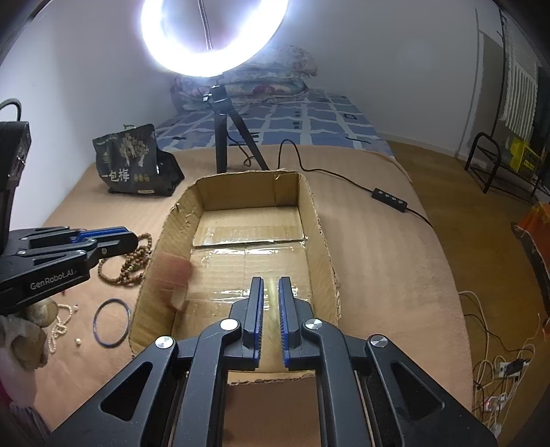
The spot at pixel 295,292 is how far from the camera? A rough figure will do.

23 cm

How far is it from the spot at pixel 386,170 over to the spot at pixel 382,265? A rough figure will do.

28 cm

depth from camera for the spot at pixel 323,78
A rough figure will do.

116 cm

